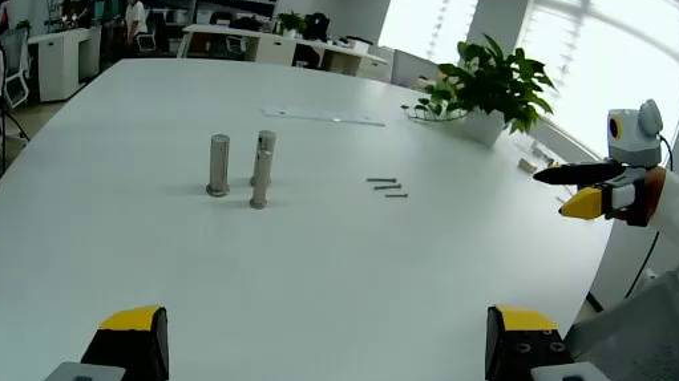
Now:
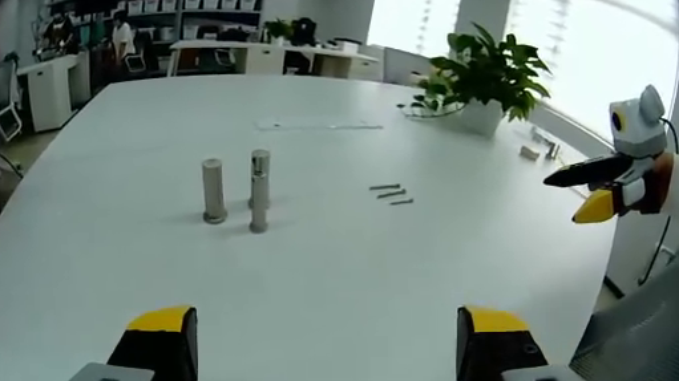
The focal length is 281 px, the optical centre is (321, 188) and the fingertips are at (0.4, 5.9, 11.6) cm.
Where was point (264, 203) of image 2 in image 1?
[266, 182]
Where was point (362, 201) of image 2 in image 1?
[359, 192]
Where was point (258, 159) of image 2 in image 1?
[264, 139]
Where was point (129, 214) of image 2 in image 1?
[135, 187]
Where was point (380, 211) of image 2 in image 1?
[376, 203]
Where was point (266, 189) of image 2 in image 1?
[269, 168]
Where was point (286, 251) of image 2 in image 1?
[282, 231]
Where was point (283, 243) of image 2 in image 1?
[281, 223]
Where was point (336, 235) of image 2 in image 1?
[333, 219]
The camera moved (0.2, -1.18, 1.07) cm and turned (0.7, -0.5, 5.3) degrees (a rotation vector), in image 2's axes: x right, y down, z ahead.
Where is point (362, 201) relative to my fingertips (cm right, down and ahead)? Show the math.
Same point in image 1: (359, 192)
Lens distortion: small
With the camera's turn undone = (359, 192) rotated by (-0.7, 0.5, -5.3) degrees = (362, 192)
Parallax in y = 192 - 201 = -9 px, too small to triangulate
Estimated depth ≈ 35.7 cm
Right of the camera = (x - centre x) × depth / focal length = (362 - 321) × 35.7 / 281 = 5.2 cm
Down from the camera = (y - centre y) × depth / focal length = (201 - 188) × 35.7 / 281 = 1.7 cm
Offset = (right, down, depth) - fingertips = (5.2, 1.7, 35.7) - (0.4, 5.9, 11.6) = (4.8, -4.2, 24.1) cm
Would the fingertips close on that exact spot? no
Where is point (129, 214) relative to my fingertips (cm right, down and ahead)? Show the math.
Same point in image 1: (135, 187)
Lens distortion: too large to triangulate
Estimated depth ≈ 25.8 cm
Right of the camera ≈ -21.3 cm
Down from the camera ≈ 2.9 cm
Offset = (right, down, depth) - fingertips = (-21.3, 2.9, 25.8) - (0.4, 5.9, 11.6) = (-21.7, -3.0, 14.2) cm
Would the fingertips close on that exact spot? no
